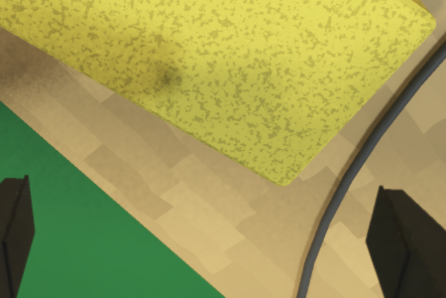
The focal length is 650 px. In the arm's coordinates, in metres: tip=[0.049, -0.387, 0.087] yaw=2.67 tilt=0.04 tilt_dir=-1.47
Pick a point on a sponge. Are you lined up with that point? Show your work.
Sponge: at (211, 11)
Where the gripper would land: (201, 62)
Offset right in the picture ≈ 0.002 m
Offset up in the picture ≈ 0.017 m
Picture right, in the arm's axes = (cos(yaw), sin(yaw)) = (cos(2.67), sin(2.67)) = (-0.891, 0.454)
Picture up, in the arm's axes = (-sin(yaw), cos(yaw)) = (-0.454, -0.891)
Move = offset right × picture right + offset up × picture up = 0.002 × (-0.891, 0.454) + 0.017 × (-0.454, -0.891) = (-0.010, -0.014) m
Target = tip + move = (0.049, -0.387) + (-0.010, -0.014) = (0.039, -0.401) m
Length of the move = √((-0.010)² + (-0.014)²) = 0.017 m
Lined up (within 0.02 m)? 0.017 < 0.02, so yes
